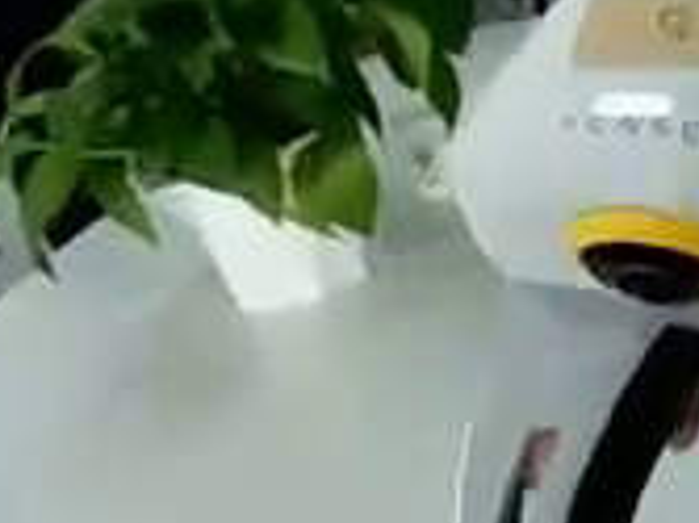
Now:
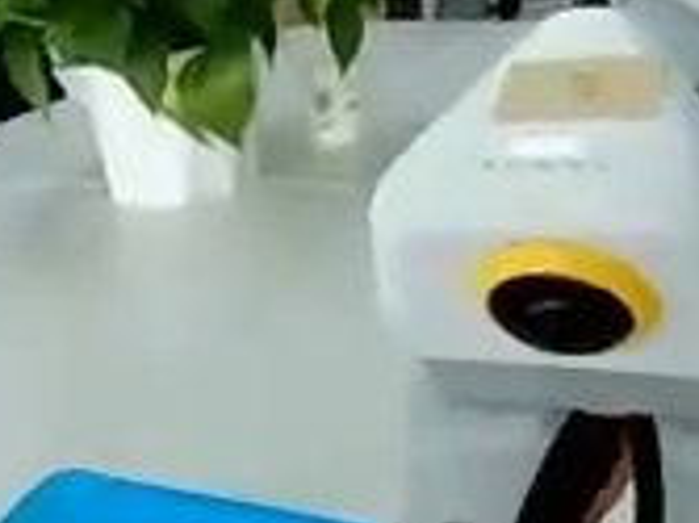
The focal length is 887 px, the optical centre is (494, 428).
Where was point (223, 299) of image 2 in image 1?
[412, 405]
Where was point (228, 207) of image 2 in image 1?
[363, 291]
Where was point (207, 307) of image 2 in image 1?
[398, 419]
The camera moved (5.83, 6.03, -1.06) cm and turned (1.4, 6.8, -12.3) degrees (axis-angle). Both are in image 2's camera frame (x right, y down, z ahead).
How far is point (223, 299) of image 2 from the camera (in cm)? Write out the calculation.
In image 1: (412, 405)
Lens distortion: too large to triangulate
Estimated depth ≈ 50.7 cm
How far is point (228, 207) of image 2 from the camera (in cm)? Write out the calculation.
In image 1: (363, 291)
Lens distortion: too large to triangulate
Estimated depth ≈ 66.5 cm
